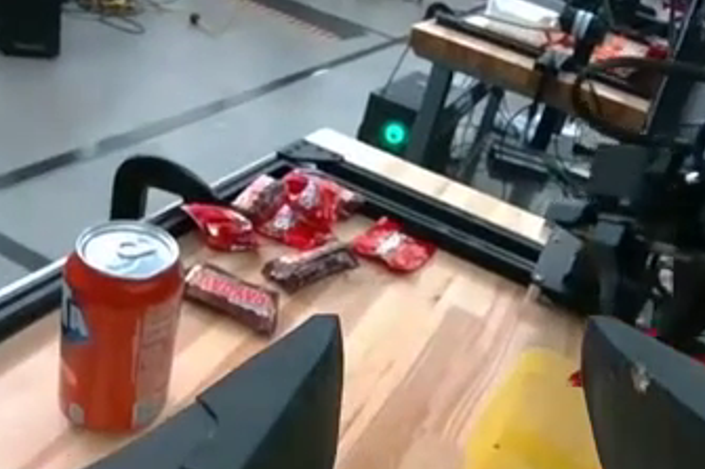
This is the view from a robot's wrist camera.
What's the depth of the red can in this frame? 14.7 inches.
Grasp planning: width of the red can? 2.4 inches.
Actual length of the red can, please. 5.1 inches.
